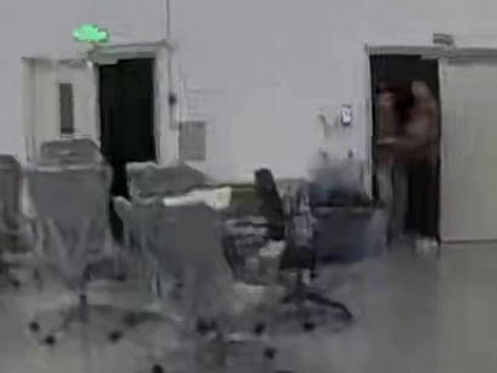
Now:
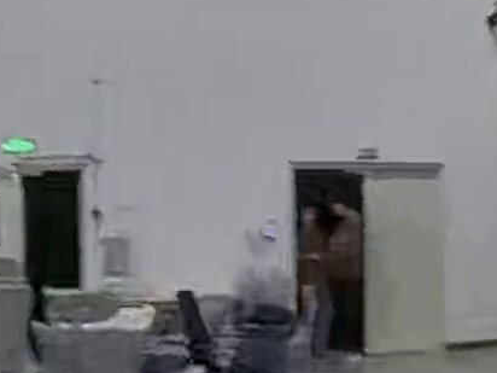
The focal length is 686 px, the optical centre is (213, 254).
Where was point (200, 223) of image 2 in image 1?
[275, 107]
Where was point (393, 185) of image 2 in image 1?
[469, 71]
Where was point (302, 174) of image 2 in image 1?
[377, 58]
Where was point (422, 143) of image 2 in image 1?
out of view
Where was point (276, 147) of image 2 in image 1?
[350, 31]
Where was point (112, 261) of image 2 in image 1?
[188, 144]
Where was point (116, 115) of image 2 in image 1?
[186, 1]
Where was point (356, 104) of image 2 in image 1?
out of view
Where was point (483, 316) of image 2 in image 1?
out of view
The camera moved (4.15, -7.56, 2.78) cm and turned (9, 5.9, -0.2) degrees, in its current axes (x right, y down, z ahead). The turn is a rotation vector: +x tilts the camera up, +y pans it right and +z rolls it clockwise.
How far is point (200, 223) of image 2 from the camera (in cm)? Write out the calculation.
Same point in image 1: (275, 107)
Lens distortion: small
Corrected for the turn = (275, 107) rotated by (-9, -5.9, 0.2) degrees = (204, 217)
Parallax in y = 217 − 223 = -6 px, too small to triangulate
Depth by eye ≈ 616.1 cm
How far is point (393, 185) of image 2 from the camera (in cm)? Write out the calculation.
Same point in image 1: (469, 71)
Lens distortion: too large to triangulate
Depth by eye ≈ 630.5 cm
